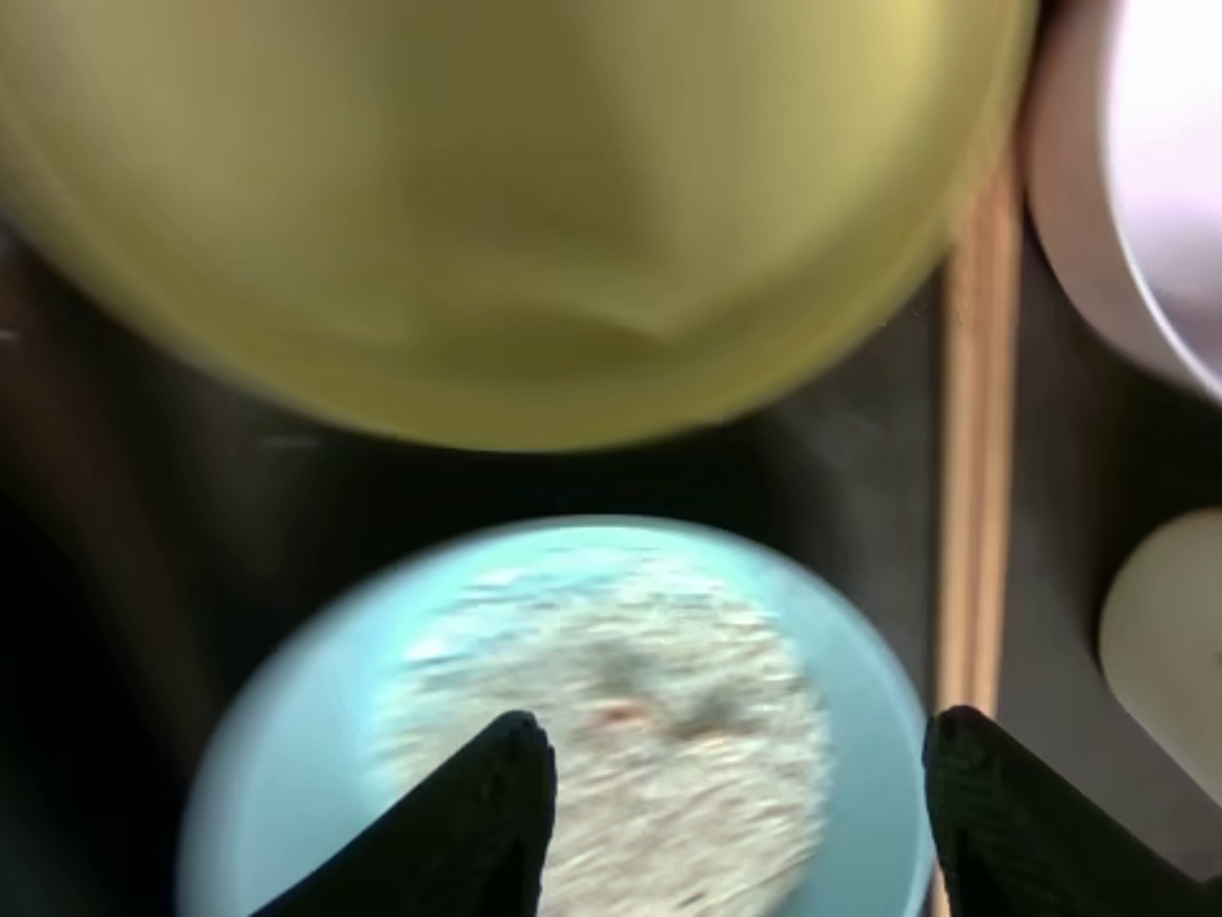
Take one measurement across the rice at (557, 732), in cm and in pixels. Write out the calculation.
Physical size: about 9.4 cm
Edge pixels: (380, 732), (828, 732)
Size in pixels = 828 - 380 = 448 px
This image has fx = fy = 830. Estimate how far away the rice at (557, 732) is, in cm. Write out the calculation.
Distance = focal length * physical size / size in pixels = 830 * 9.4 / 448 = 17.4 cm
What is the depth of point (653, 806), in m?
0.179
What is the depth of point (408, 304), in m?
0.161
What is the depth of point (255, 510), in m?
0.162
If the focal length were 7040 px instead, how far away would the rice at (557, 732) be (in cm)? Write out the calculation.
Distance = focal length * physical size / size in pixels = 7040 * 9.4 / 448 = 147.7 cm
